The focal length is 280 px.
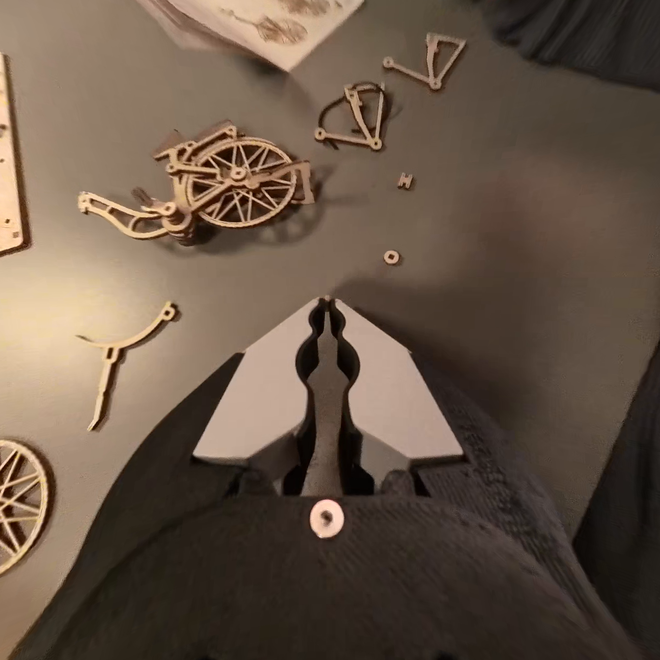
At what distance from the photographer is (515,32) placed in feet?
0.643

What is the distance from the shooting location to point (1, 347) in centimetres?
16.3

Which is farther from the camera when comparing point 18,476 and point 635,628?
point 18,476

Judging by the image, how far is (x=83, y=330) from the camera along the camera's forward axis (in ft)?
0.540

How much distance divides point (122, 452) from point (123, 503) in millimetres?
123

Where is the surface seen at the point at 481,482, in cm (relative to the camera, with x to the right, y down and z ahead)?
(3.3, 3.3, 6.0)

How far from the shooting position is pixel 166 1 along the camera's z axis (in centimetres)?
13.5

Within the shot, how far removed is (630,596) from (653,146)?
0.861ft

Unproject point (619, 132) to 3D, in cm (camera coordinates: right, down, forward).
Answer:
(19.5, -13.4, 18.7)

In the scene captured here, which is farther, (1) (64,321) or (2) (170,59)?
(2) (170,59)

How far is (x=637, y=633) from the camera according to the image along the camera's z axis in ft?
0.404

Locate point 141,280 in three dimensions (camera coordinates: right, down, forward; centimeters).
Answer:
(-11.6, -3.0, 17.0)

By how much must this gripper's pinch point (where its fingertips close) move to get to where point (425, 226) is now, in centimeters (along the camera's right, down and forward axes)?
(6.0, -5.1, 2.4)

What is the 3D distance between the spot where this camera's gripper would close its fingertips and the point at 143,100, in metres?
0.205

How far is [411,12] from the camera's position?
0.211 meters

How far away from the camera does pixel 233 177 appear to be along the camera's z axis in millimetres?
161

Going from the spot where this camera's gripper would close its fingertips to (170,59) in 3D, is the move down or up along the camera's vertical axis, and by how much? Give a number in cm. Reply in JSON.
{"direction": "up", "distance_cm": 18.5}

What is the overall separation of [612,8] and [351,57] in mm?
159

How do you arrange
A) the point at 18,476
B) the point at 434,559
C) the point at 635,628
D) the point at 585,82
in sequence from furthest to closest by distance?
the point at 585,82 > the point at 18,476 > the point at 635,628 > the point at 434,559

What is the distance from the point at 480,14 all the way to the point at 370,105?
0.390 ft

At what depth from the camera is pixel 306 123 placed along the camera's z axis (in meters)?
0.192

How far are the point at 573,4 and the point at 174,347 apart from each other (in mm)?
321

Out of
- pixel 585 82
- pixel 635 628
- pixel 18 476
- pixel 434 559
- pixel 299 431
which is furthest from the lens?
pixel 585 82

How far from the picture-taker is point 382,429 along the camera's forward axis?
0.231ft

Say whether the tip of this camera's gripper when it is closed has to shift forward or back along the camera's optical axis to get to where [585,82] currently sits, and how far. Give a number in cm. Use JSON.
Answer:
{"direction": "forward", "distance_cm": 4.4}

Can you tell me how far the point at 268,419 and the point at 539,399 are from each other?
6.12 inches
